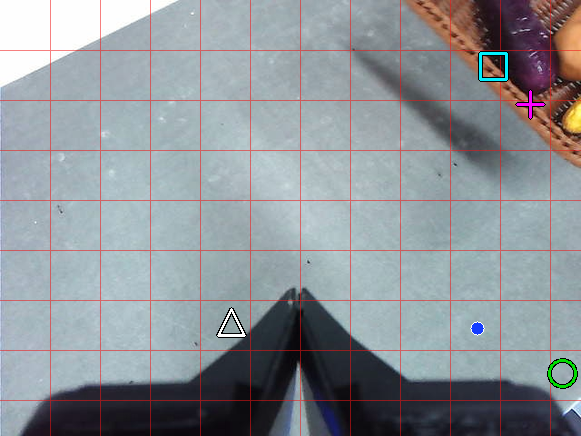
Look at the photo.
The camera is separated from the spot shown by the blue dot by 413mm.
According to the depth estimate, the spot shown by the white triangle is 443mm from the camera.
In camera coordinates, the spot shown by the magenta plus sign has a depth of 356mm.
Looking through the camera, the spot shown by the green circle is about 387mm away.
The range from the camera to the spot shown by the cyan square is 363mm.
